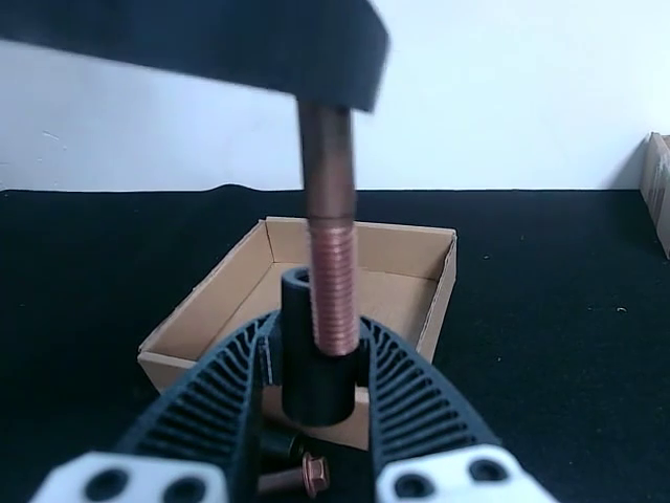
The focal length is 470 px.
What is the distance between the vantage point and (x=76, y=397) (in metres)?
0.309

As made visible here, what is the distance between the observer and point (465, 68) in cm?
41.3

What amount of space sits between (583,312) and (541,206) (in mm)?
141

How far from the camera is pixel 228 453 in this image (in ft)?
0.273

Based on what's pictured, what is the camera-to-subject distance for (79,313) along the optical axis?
0.389 meters

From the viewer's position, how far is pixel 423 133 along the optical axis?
457 millimetres

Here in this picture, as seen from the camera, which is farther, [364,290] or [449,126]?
[449,126]

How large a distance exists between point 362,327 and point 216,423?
4.8 centimetres

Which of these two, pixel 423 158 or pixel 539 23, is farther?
pixel 423 158

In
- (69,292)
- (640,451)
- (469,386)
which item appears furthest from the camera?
(69,292)

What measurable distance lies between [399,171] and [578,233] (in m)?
0.184

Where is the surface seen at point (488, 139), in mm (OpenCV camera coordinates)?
(132, -104, 441)

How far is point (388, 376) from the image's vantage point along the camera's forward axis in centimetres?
10.3

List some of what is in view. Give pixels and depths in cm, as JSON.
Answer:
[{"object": "upright black sleeve", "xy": [305, 393], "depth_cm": 11.9}, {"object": "loose bolt", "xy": [298, 477], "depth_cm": 23.4}]

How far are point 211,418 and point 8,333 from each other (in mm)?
383

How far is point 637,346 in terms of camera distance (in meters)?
0.274

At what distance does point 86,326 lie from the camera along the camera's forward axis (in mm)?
373

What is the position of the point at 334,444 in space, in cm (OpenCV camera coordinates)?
(-0.7, 10.2, 25.1)
